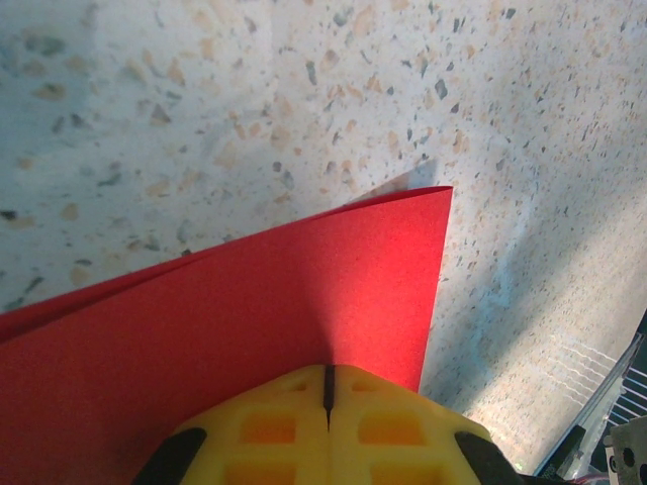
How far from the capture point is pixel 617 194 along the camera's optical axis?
0.684ft

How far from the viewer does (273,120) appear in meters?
0.062

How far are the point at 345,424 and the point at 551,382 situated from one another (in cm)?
26.8

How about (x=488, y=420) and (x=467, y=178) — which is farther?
(x=488, y=420)

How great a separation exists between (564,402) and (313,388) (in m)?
0.350

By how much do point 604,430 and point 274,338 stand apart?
758 mm

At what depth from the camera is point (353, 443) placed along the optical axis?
0.057m

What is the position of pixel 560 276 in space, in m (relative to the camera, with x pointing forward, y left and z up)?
(0.193, -0.117, -0.017)

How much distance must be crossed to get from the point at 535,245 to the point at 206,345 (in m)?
0.137

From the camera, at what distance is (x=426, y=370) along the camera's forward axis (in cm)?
13.1

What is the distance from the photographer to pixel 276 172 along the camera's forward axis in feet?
0.214

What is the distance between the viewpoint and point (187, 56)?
0.165 ft

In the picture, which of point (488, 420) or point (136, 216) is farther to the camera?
point (488, 420)

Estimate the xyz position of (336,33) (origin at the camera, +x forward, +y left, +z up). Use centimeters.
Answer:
(6.3, -0.2, 3.4)

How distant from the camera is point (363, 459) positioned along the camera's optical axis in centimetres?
5.4

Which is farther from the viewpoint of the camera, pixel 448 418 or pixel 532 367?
pixel 532 367

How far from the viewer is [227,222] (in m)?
0.063
